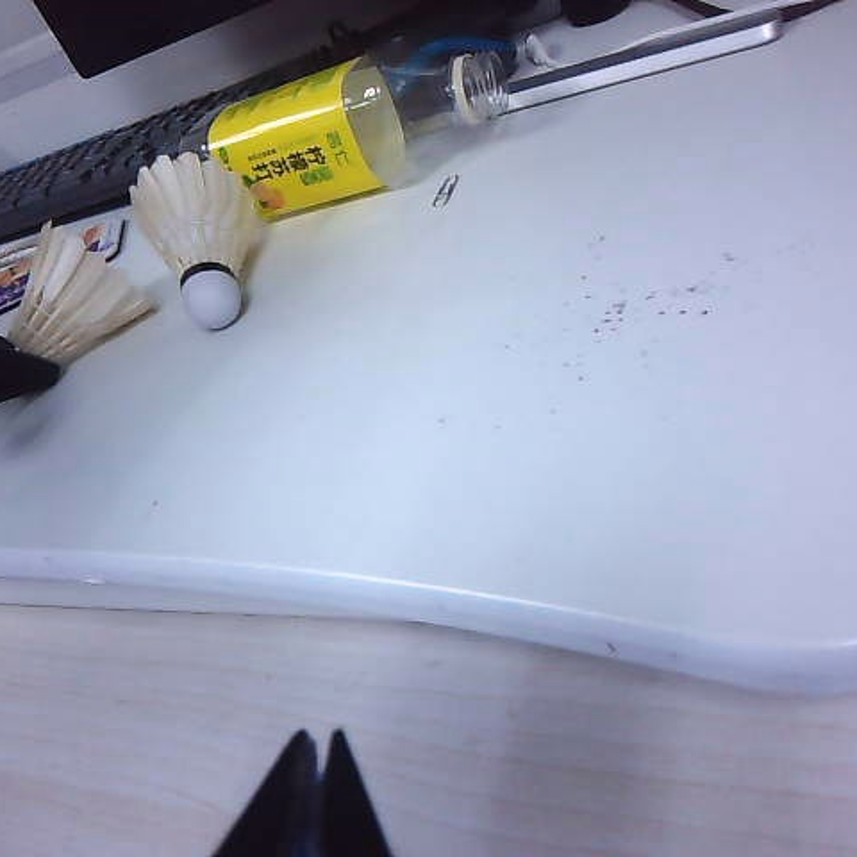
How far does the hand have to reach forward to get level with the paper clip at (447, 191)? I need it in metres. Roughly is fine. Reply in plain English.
The approach-axis offset between the TCP and the paper clip at (447, 191) is 0.33 metres.

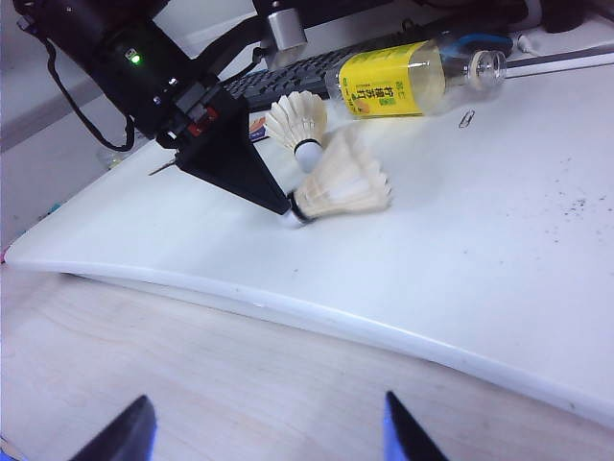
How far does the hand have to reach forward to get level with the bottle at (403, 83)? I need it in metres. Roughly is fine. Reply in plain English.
The approach-axis offset between the TCP and the bottle at (403, 83) is 0.34 metres.

